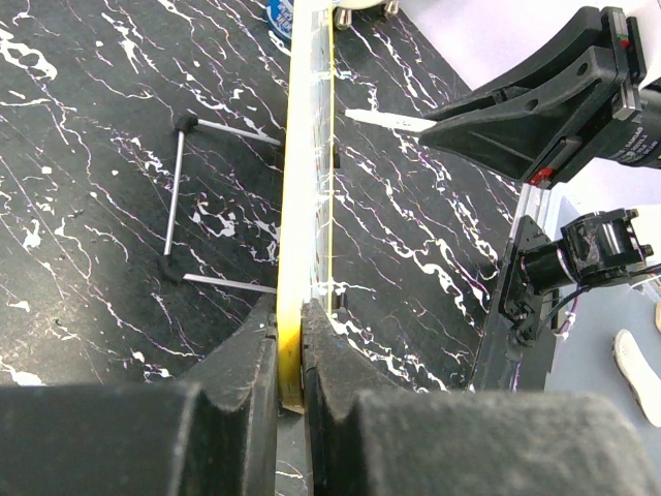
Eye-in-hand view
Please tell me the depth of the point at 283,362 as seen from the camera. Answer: About 0.115 m.
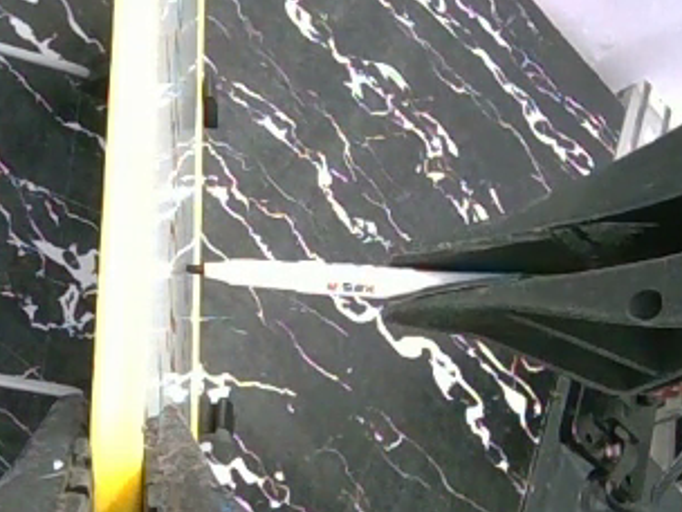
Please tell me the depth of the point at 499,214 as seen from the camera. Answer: About 0.659 m.
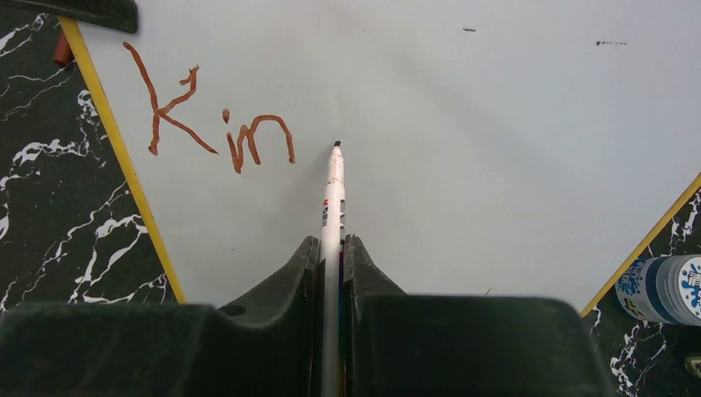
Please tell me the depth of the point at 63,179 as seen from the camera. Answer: About 0.337 m.
